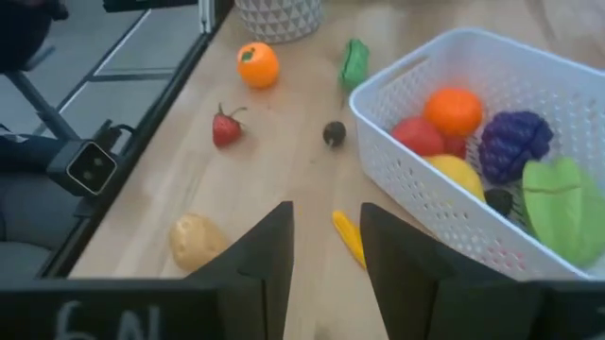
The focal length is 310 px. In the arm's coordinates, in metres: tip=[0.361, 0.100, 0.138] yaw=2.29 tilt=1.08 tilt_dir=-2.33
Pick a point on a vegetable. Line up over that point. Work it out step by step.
Vegetable: at (561, 195)
Going straight down, the gripper lands at: (351, 326)
Error right in the picture ≈ 0.159 m
Error up in the picture ≈ 0.068 m
Picture right, in the arm's axes = (cos(yaw), sin(yaw)) = (cos(2.29), sin(2.29)) = (-0.659, 0.752)
Picture up, in the arm's axes = (-sin(yaw), cos(yaw)) = (-0.752, -0.659)
Move = error right * picture right + error up * picture up = 0.159 * (-0.659, 0.752) + 0.068 * (-0.752, -0.659) = (-0.156, 0.075) m
Goal = tip + move = (0.361, 0.100) + (-0.156, 0.075) = (0.205, 0.175) m
Length of the move = sqrt((-0.156)^2 + 0.075^2) = 0.173 m
Lined up already (within 0.02 m)? 0.173 >= 0.02, so no
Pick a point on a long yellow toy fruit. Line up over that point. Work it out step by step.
Long yellow toy fruit: at (350, 232)
Going straight down, the gripper lands at: (351, 326)
Error right in the picture ≈ 0.007 m
Error up in the picture ≈ 0.071 m
Picture right, in the arm's axes = (cos(yaw), sin(yaw)) = (cos(2.29), sin(2.29)) = (-0.659, 0.752)
Picture up, in the arm's axes = (-sin(yaw), cos(yaw)) = (-0.752, -0.659)
Move = error right * picture right + error up * picture up = 0.007 * (-0.659, 0.752) + 0.071 * (-0.752, -0.659) = (-0.058, -0.042) m
Goal = tip + move = (0.361, 0.100) + (-0.058, -0.042) = (0.303, 0.058) m
Length of the move = sqrt((-0.058)^2 + (-0.042)^2) = 0.072 m
Lined up already (within 0.02 m)? 0.072 >= 0.02, so no
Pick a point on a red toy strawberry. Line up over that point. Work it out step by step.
Red toy strawberry: at (225, 126)
Going straight down, the gripper lands at: (351, 326)
Error right in the picture ≈ -0.114 m
Error up in the picture ≈ 0.197 m
Picture right, in the arm's axes = (cos(yaw), sin(yaw)) = (cos(2.29), sin(2.29)) = (-0.659, 0.752)
Picture up, in the arm's axes = (-sin(yaw), cos(yaw)) = (-0.752, -0.659)
Move = error right * picture right + error up * picture up = -0.114 * (-0.659, 0.752) + 0.197 * (-0.752, -0.659) = (-0.073, -0.216) m
Goal = tip + move = (0.361, 0.100) + (-0.073, -0.216) = (0.288, -0.116) m
Length of the move = sqrt((-0.073)^2 + (-0.216)^2) = 0.228 m
Lined up already (within 0.02 m)? 0.228 >= 0.02, so no
